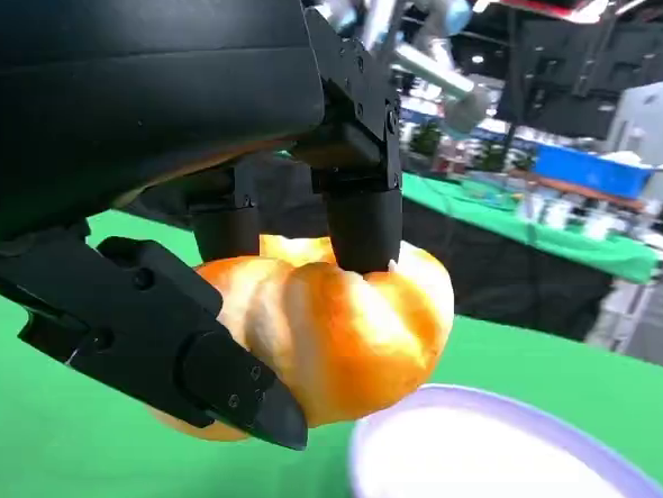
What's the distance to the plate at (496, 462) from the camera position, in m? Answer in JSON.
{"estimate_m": 0.283}
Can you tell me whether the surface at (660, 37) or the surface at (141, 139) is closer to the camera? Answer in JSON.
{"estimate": "surface at (141, 139)"}
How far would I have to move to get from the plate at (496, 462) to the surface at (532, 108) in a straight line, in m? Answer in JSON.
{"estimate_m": 2.657}
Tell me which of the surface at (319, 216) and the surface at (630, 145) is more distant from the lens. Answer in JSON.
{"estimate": "surface at (630, 145)"}
